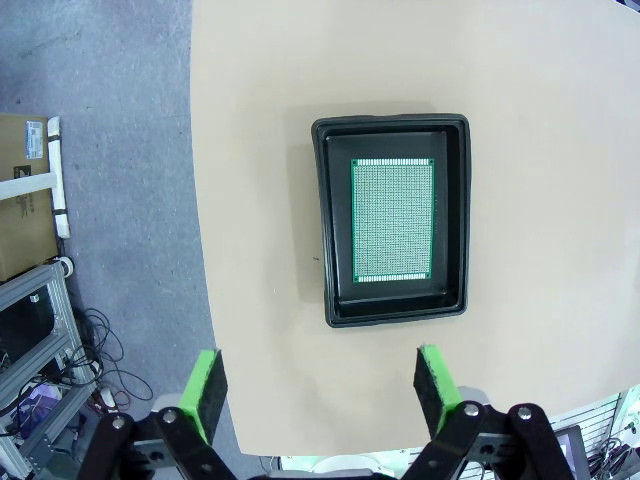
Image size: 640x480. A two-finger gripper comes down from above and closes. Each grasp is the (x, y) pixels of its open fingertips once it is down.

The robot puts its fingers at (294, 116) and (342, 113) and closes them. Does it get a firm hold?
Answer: No

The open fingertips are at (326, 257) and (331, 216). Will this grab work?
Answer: No

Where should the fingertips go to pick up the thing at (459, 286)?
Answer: [[307, 236], [349, 238]]

